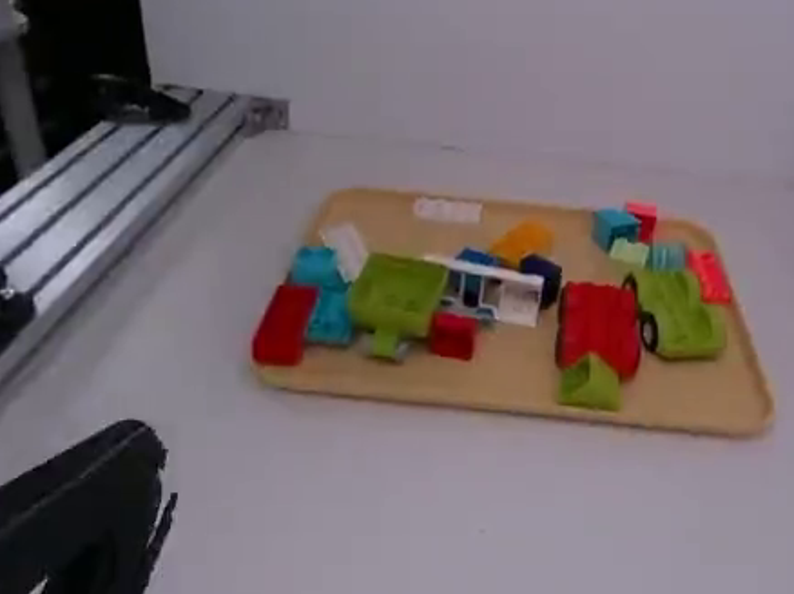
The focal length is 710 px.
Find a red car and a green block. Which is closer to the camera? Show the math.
Red car: pixel (595, 314), depth: about 54.9 cm
Green block: pixel (591, 386), depth: about 48.7 cm
Compare the depths: 48.7 < 54.9
Closer to the camera: green block
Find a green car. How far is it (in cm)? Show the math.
Pixel: (680, 328)
Opposite edges: (638, 315), (723, 311)
Size in pixels = sqrt((723 - 638)^2 + (315 - 311)^2) = 85 px
Real size: about 6.9 cm
Distance = focal length * real size / size in pixels = 710 * 6.9 / 85 = 57.6 cm
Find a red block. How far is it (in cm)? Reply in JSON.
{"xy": [276, 346], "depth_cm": 50.1}
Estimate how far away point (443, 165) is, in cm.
79.4
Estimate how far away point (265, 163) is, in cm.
76.1
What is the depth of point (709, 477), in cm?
46.2
